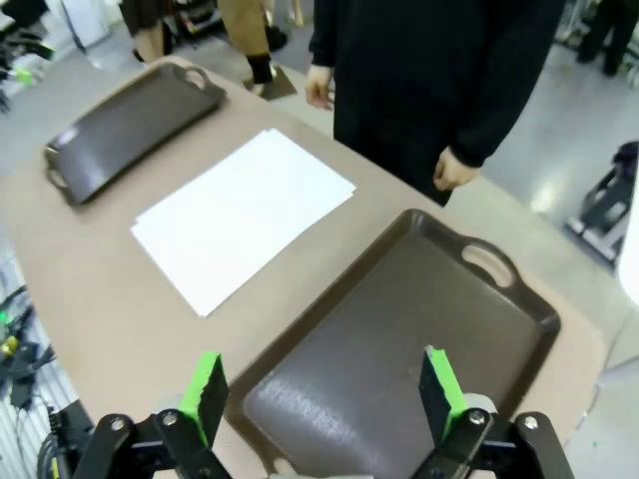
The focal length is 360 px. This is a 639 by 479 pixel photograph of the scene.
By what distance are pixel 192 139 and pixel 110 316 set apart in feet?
1.21

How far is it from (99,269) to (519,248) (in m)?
1.67

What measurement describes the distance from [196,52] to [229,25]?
960 millimetres

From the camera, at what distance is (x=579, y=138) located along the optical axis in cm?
199.0

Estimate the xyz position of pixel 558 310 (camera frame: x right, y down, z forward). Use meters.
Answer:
(0.357, 0.090, 0.455)

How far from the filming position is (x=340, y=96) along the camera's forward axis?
0.79m

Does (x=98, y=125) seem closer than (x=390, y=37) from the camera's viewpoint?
No

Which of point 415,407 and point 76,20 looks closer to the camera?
point 415,407

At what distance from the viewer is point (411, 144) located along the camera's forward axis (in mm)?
735

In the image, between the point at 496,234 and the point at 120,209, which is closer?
the point at 120,209

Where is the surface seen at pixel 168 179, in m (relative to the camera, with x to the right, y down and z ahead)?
(-0.274, -0.129, 0.597)

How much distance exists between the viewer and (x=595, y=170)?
1833 mm

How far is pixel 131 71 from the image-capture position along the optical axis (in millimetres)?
2459

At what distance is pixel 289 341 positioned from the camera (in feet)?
1.42

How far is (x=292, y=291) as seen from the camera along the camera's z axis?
48.6 cm

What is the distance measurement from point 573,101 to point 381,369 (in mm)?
3016

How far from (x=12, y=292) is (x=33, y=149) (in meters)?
2.25

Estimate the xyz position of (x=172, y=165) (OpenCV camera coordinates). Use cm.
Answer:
(-27.5, -15.8, 61.4)

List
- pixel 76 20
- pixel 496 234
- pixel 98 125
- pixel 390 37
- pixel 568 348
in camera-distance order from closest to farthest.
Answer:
pixel 568 348
pixel 390 37
pixel 98 125
pixel 496 234
pixel 76 20

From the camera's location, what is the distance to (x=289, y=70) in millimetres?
2292

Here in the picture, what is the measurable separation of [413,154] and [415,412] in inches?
21.77

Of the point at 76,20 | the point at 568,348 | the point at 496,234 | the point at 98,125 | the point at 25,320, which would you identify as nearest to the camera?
the point at 568,348

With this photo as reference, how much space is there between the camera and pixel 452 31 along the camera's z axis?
474 millimetres
